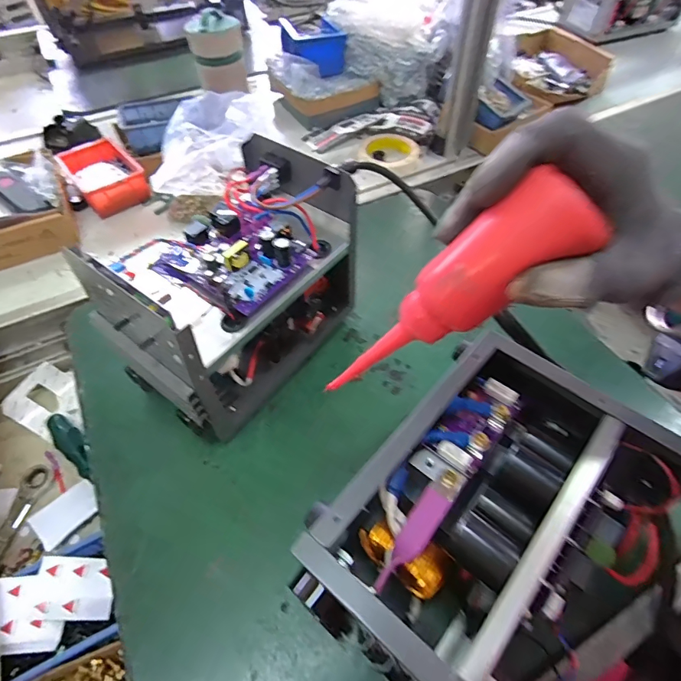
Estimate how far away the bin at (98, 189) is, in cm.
71.5
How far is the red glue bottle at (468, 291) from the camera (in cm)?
22.6
